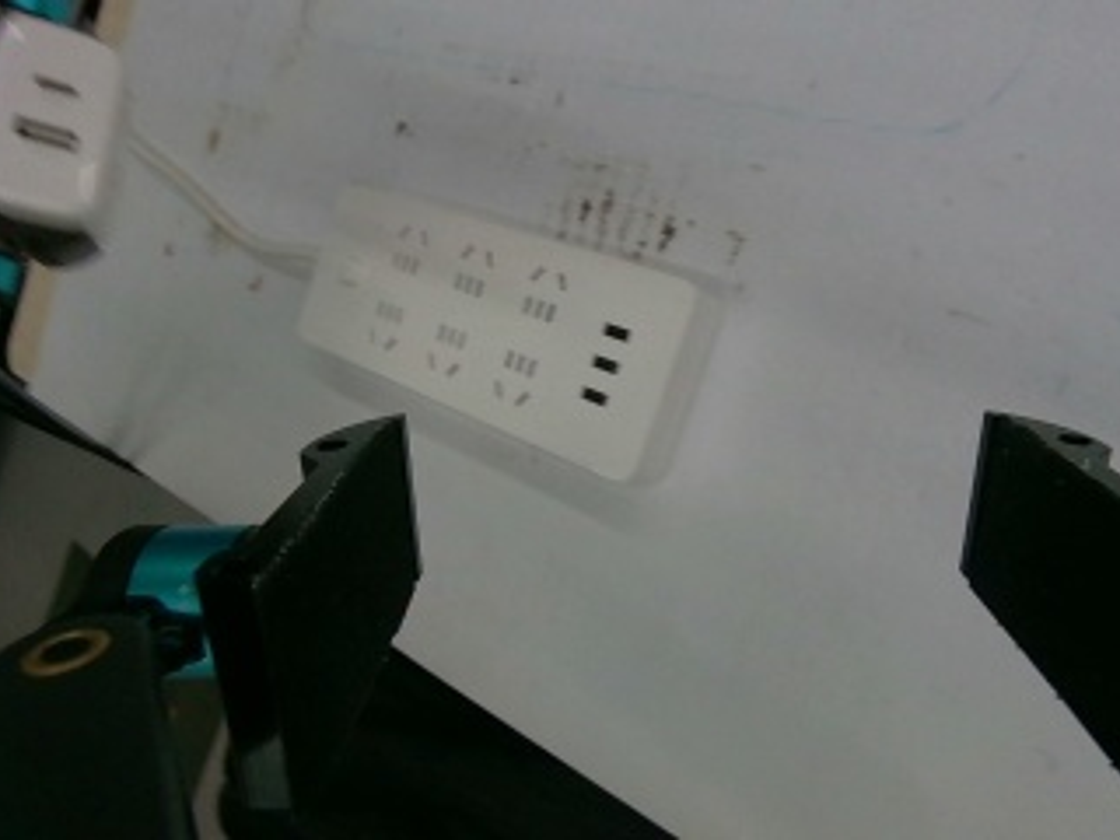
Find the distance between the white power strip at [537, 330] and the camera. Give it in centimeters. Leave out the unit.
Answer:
33.5
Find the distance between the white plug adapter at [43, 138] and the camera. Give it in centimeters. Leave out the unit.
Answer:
18.7
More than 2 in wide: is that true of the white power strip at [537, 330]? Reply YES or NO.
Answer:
YES
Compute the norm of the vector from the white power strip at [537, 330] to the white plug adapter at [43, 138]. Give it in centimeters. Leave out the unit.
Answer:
18.6
